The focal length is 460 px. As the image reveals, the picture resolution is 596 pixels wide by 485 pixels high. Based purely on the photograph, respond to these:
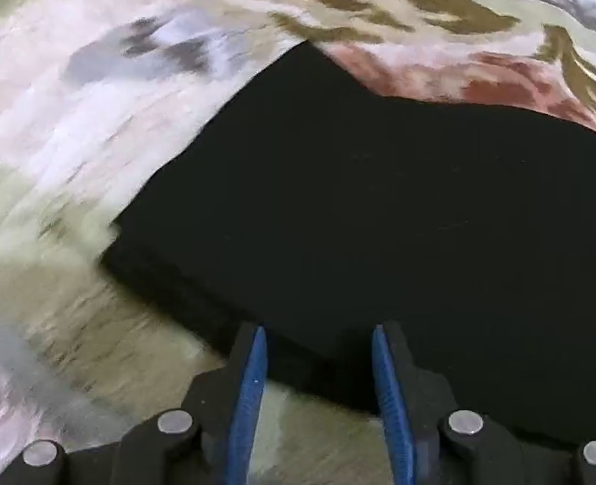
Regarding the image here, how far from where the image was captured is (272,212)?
0.153 metres

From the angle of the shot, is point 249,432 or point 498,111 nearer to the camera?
point 249,432

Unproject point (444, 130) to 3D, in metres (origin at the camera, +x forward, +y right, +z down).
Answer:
(0.202, 0.069, -0.052)

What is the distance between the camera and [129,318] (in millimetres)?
124

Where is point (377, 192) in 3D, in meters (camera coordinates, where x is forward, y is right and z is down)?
(0.167, 0.029, -0.019)

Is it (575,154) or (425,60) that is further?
(425,60)

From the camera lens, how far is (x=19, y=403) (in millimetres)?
115

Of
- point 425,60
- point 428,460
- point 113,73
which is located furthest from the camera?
point 425,60

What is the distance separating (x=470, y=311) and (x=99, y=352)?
4.46 inches

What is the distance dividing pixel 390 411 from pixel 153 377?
6.5 centimetres

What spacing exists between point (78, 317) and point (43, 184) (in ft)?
0.179

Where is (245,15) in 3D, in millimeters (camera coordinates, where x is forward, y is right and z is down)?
(220, -29, -120)

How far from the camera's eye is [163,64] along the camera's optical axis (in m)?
0.181

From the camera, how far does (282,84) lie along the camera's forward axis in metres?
0.200

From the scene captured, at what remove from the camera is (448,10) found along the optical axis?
13.16 inches

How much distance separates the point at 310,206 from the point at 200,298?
0.168 feet

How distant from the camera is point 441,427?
7.8 centimetres

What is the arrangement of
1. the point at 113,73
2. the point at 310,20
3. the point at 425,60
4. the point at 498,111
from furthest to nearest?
the point at 425,60 → the point at 310,20 → the point at 498,111 → the point at 113,73

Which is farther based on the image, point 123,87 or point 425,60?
point 425,60

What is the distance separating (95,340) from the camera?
0.388 ft

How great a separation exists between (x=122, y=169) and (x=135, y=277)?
43 millimetres

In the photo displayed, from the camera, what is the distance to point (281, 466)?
0.111m

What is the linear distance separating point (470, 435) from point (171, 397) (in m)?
0.078
